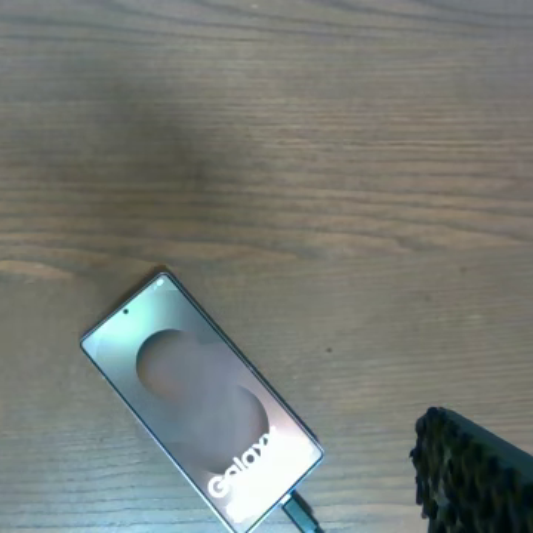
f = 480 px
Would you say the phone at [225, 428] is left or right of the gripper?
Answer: right
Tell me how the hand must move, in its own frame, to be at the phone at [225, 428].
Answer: 1.4cm to the right; 16.0cm down; 16.4cm forward
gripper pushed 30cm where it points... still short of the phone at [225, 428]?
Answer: no
